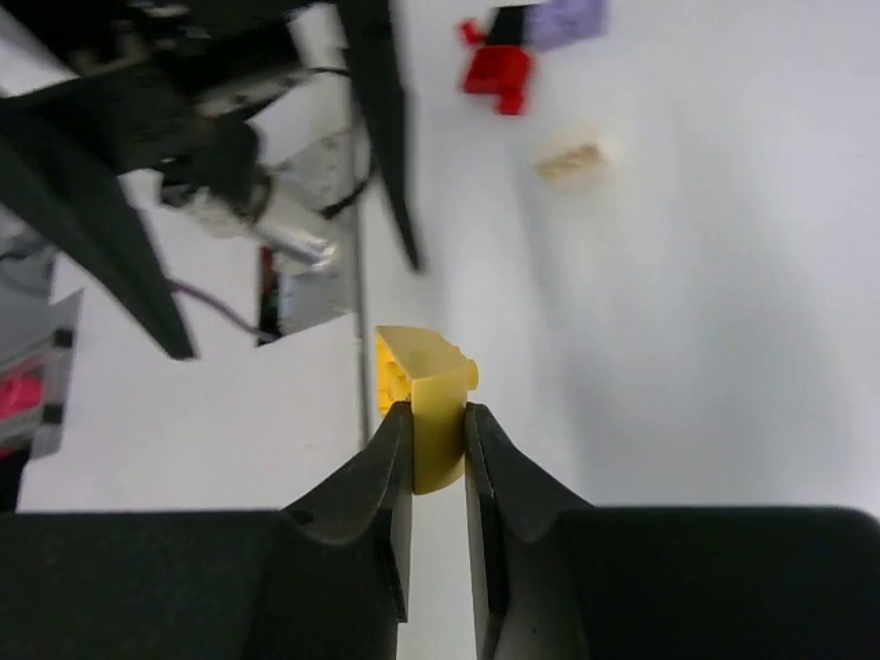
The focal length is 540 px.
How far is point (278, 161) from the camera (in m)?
0.59
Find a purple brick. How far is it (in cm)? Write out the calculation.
Pixel: (557, 24)
Edge pixels: (525, 25), (605, 25)
Size in the image = 605 - 525 = 80 px
Physical size: about 6.4 cm
Distance = focal length * physical size / size in the image = 540 * 6.4 / 80 = 43.2 cm
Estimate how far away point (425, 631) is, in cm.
37.4
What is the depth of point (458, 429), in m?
0.14
